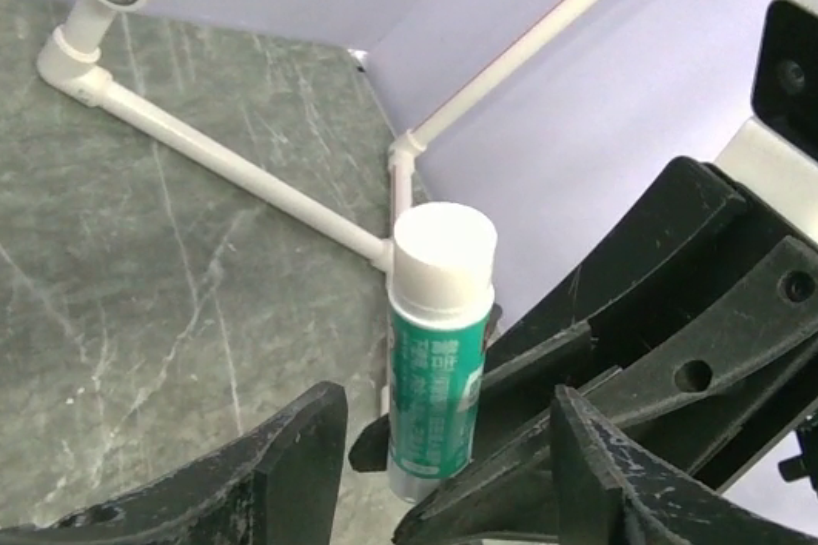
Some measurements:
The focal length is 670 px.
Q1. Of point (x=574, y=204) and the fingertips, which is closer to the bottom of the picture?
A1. The fingertips.

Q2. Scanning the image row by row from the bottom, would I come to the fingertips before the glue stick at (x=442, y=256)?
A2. Yes.

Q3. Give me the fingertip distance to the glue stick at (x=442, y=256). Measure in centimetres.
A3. 4.8 cm.

